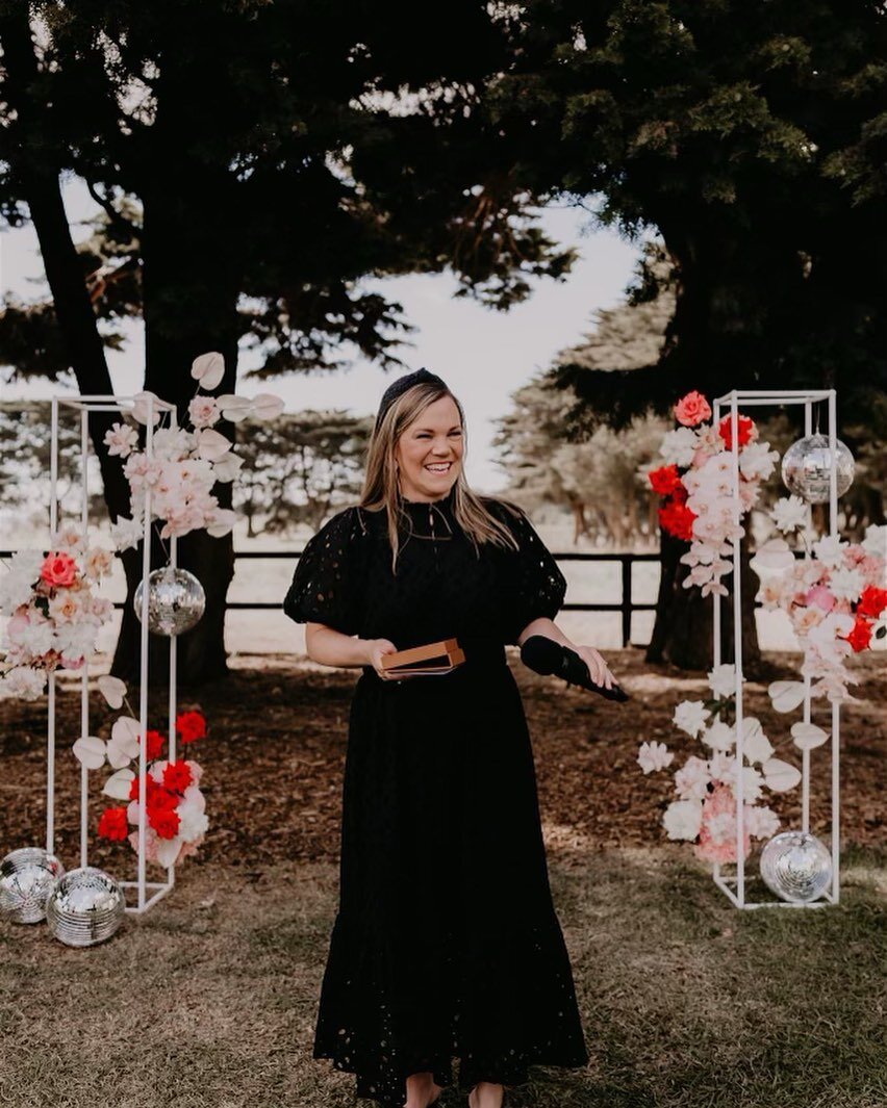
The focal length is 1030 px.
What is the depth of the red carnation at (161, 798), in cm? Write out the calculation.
Opposite edges: (146, 798), (180, 798)
Physical size ≈ 14.2 cm
Size in pixels = 180 - 146 = 34 px
Depth = focal length * physical size / size in pixels = 1030 * 14.2 / 34 = 430.2 cm
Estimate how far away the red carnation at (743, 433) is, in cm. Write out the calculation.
Opposite edges: (718, 432), (757, 432)
Physical size ≈ 16.8 cm
Size in pixels = 757 - 718 = 39 px
Depth = focal length * physical size / size in pixels = 1030 * 16.8 / 39 = 443.7 cm
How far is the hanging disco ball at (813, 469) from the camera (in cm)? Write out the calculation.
Opposite edges: (780, 469), (855, 469)
Physical size ≈ 31.2 cm
Size in pixels = 855 - 780 = 75 px
Depth = focal length * physical size / size in pixels = 1030 * 31.2 / 75 = 428.5 cm
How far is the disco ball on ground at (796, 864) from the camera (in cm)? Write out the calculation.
Opposite edges: (796, 831), (796, 905)
Physical size ≈ 31.1 cm
Size in pixels = 905 - 831 = 74 px
Depth = focal length * physical size / size in pixels = 1030 * 31.1 / 74 = 432.9 cm
